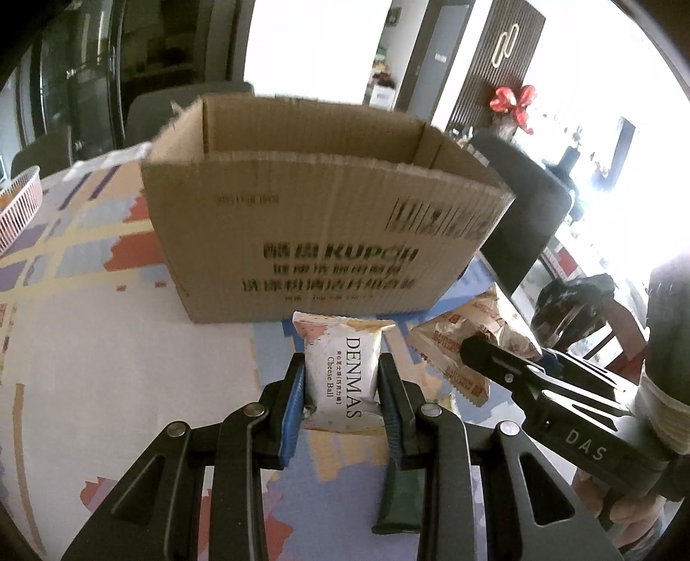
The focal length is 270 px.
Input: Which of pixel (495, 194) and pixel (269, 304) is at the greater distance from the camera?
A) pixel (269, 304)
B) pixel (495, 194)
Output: A) pixel (269, 304)
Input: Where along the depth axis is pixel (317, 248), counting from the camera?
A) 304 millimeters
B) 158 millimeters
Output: B) 158 millimeters
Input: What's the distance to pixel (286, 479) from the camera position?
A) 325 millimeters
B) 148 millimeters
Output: B) 148 millimeters
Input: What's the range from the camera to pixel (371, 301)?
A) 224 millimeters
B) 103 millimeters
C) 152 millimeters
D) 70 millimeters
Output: A) 224 millimeters
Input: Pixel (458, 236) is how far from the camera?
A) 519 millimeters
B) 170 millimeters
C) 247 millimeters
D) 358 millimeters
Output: B) 170 millimeters
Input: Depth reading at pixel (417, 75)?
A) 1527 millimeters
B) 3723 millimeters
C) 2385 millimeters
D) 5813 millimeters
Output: C) 2385 millimeters
